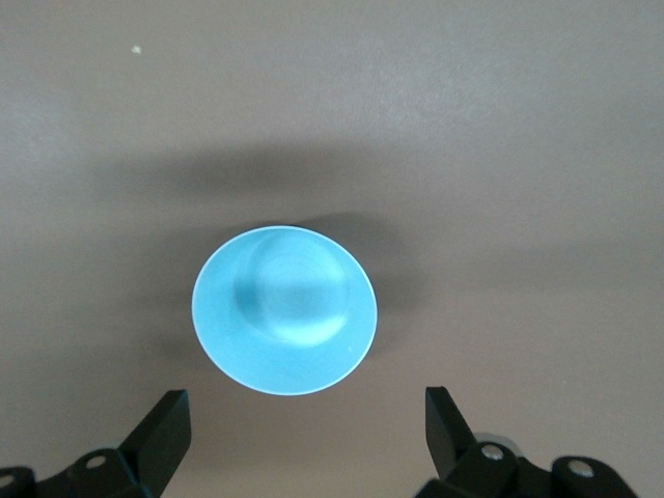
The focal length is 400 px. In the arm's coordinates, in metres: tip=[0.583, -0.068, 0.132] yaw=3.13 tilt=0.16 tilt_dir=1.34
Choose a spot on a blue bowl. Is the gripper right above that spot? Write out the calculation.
Blue bowl: pixel (284, 310)
Spot straight below the gripper: (325, 277)
Offset right in the image ≈ -0.032 m
Offset up in the image ≈ -0.026 m
Image right, in the arm's axes = (cos(yaw), sin(yaw)) = (cos(3.13), sin(3.13)) = (-1.000, 0.012)
Image up, in the arm's axes = (-sin(yaw), cos(yaw)) = (-0.012, -1.000)
Move = offset right × image right + offset up × image up = -0.032 × (-1.000, 0.012) + (-0.026) × (-0.012, -1.000) = (0.032, 0.026) m
Target = tip + move = (0.583, -0.068) + (0.032, 0.026) = (0.615, -0.042) m
Distance to move = √(0.032² + 0.026²) = 0.041 m
Lined up (within 0.02 m)? 0.041 ≥ 0.02, so no
